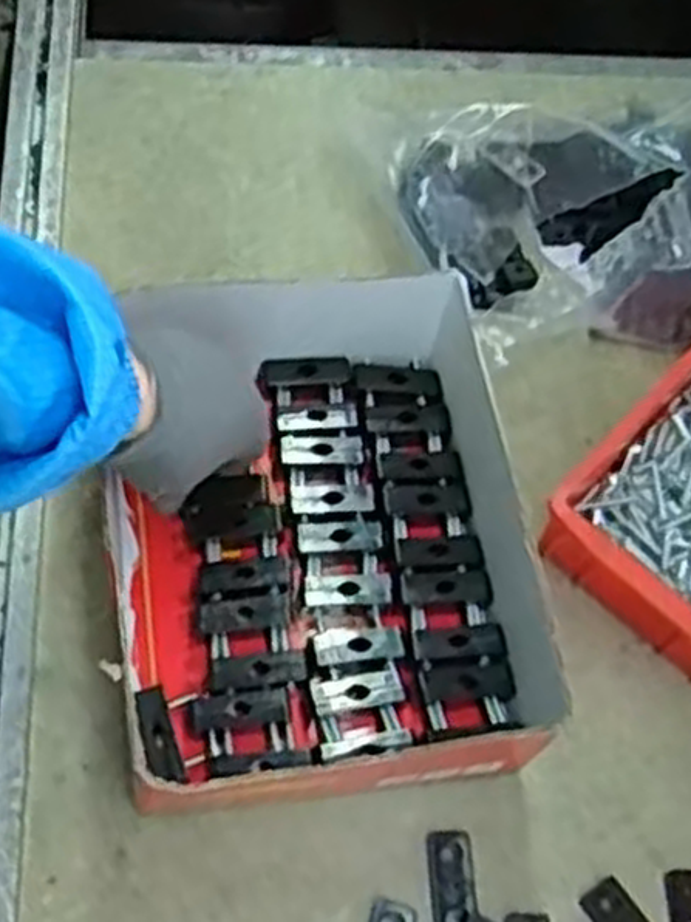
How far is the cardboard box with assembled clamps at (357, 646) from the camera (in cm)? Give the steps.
Opposite edges: (336, 282), (336, 793)
Real size ≈ 26.1 cm
Size in the image = 793 - 282 = 511 px
Focal length ≈ 1150 px
Distance = focal length · real size / size in the image = 1150 · 26.1 / 511 = 58.7 cm
